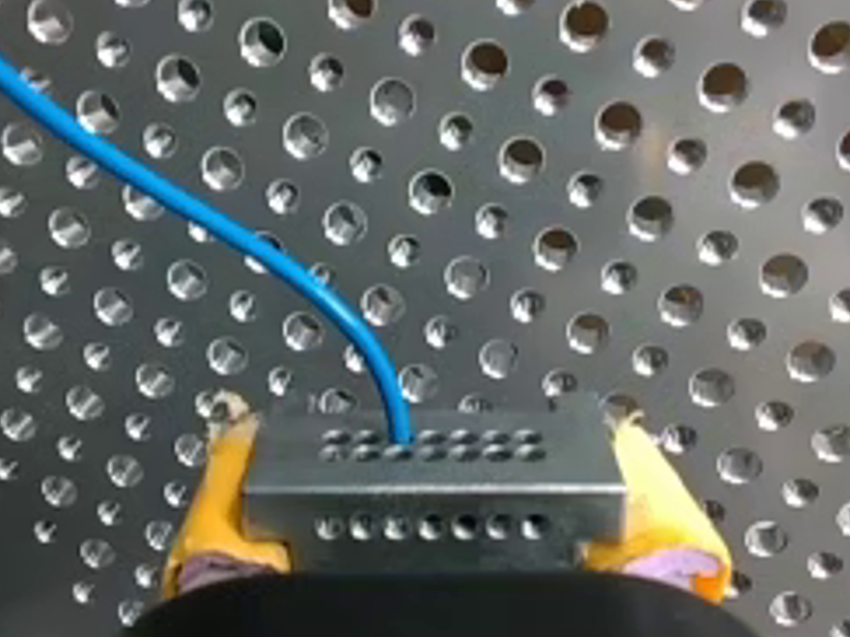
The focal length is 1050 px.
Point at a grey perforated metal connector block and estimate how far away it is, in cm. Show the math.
Position in the image: (484, 498)
Edges: (245, 500), (619, 482)
Size in the image = √((619 − 245)² + (500 − 482)²) = 374 px
Physical size ≈ 3.9 cm
Depth = focal length × physical size / size in the image = 1050 × 3.9 / 374 = 10.9 cm
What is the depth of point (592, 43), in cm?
20.0
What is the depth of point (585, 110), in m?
0.20
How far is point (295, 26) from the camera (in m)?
0.21
